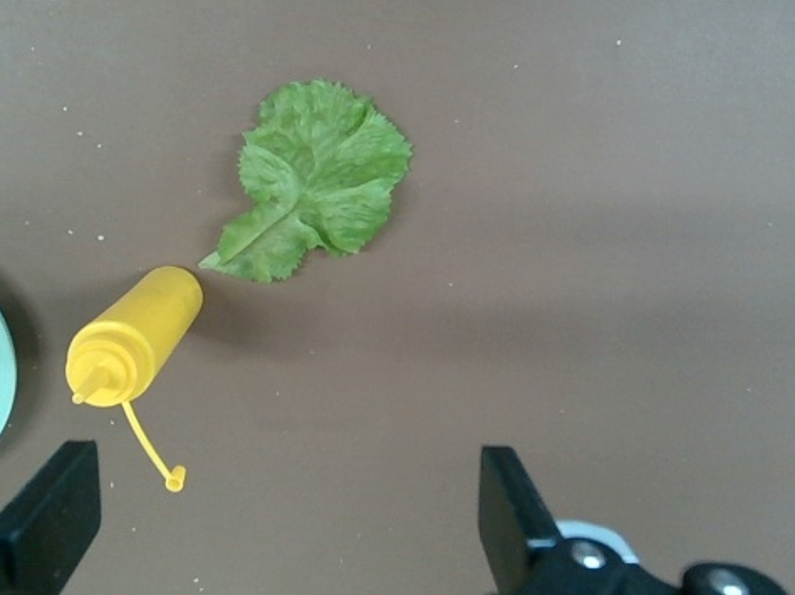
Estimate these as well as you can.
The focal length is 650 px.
Prompt: To line the yellow squeeze bottle seen at (119, 351) up vertically with the green lettuce leaf in the picture, must the yellow squeeze bottle seen at (119, 351) slide to the left?
Response: no

Prompt: Suppose the green lettuce leaf gets carried past the yellow squeeze bottle seen at (119, 351) to its far side. Would it go right or left across the image?
Response: left

Prompt: If the photo is revealed on screen with a downward wipe, which of the yellow squeeze bottle seen at (119, 351) or the green lettuce leaf shows up first?
Response: the green lettuce leaf

Prompt: If you slide a sheet of paper up over the printed photo from its bottom edge, which of the green lettuce leaf or the yellow squeeze bottle seen at (119, 351) gets hidden first?
Response: the yellow squeeze bottle

